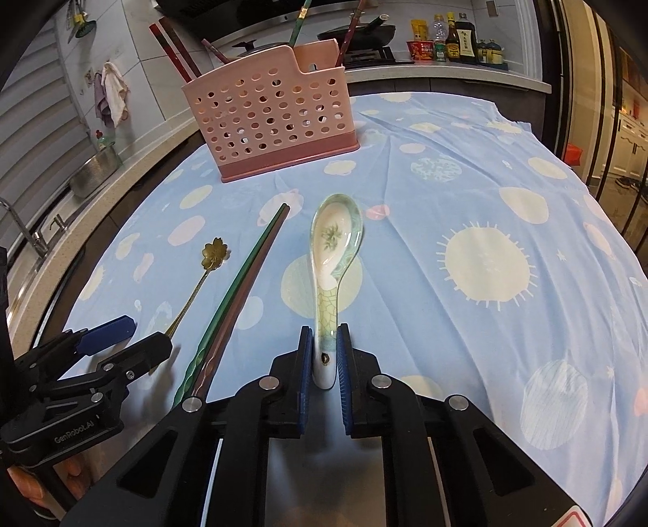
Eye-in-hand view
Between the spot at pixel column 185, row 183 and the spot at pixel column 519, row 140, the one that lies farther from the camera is the spot at pixel column 185, row 183.
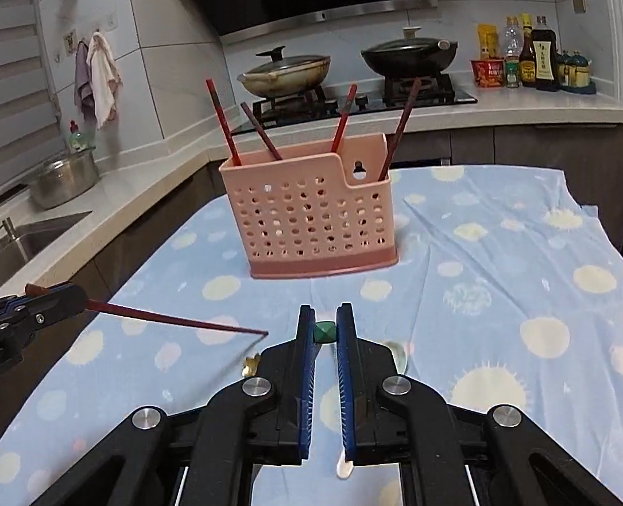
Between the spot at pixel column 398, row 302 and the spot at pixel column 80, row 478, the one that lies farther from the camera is the spot at pixel column 398, row 302.
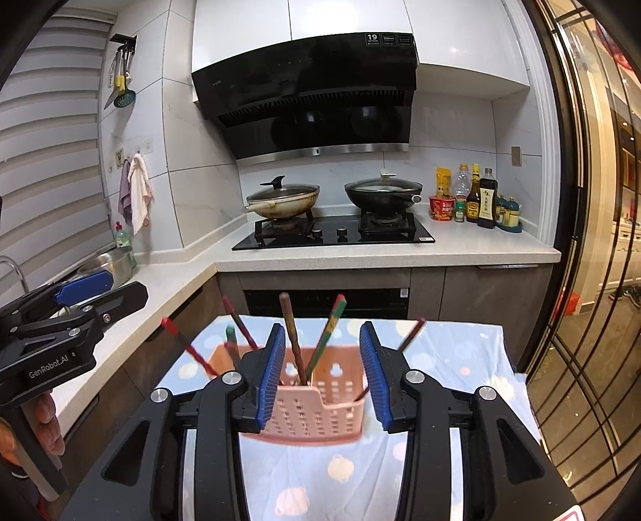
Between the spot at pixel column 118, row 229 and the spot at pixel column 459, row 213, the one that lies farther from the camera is the spot at pixel column 459, row 213.
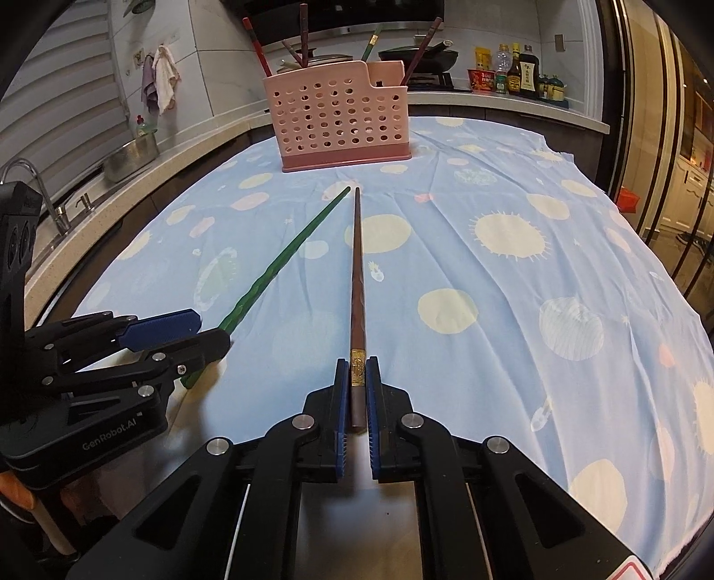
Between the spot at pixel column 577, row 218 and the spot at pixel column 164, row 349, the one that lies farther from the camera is the spot at pixel column 577, row 218.
